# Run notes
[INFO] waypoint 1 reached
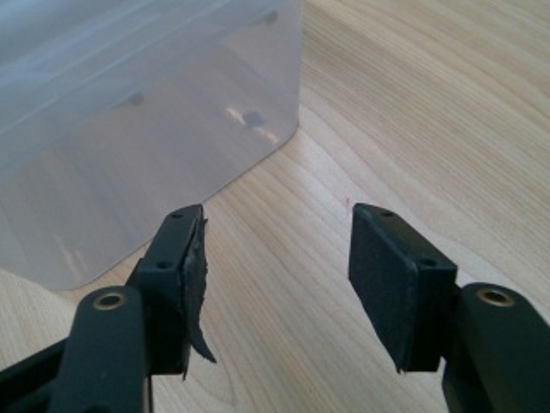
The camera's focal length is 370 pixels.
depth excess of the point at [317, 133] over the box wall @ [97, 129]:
9 centimetres.
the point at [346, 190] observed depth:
20 centimetres.
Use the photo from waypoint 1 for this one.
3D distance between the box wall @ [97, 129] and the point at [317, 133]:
13 centimetres.
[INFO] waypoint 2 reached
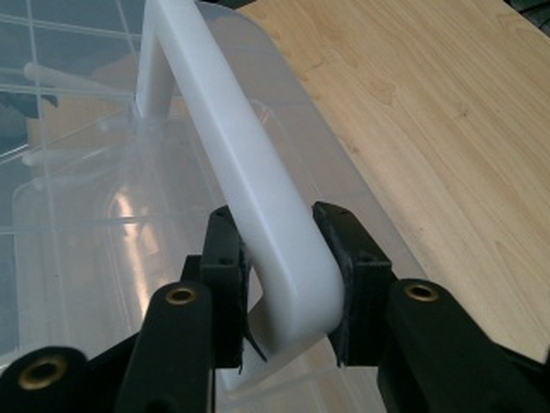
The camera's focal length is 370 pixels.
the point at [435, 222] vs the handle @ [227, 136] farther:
The point at [435, 222].
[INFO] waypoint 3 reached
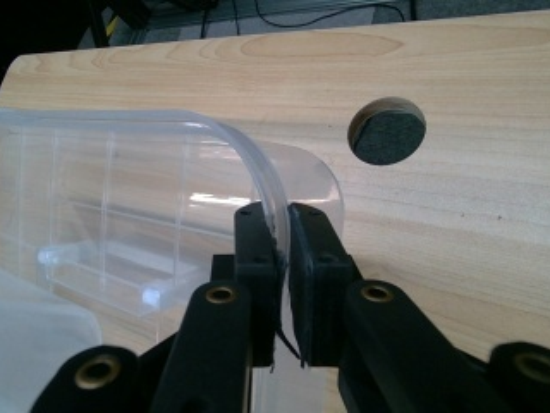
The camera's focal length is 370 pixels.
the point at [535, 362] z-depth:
6 centimetres.
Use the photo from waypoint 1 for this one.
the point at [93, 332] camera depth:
6 centimetres.
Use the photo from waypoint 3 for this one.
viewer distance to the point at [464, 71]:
25 centimetres.
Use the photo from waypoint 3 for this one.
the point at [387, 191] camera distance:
25 centimetres.
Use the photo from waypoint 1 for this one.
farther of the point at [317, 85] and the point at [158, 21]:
The point at [317, 85].
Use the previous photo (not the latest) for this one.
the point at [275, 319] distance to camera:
8 centimetres.
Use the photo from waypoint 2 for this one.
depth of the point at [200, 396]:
5 centimetres.
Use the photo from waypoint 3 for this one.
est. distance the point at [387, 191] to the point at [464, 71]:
9 centimetres.
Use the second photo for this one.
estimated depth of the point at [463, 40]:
43 centimetres.
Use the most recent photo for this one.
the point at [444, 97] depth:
25 centimetres.
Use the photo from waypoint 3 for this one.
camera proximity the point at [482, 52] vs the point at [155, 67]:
The point at [482, 52].
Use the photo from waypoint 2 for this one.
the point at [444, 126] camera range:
39 centimetres.
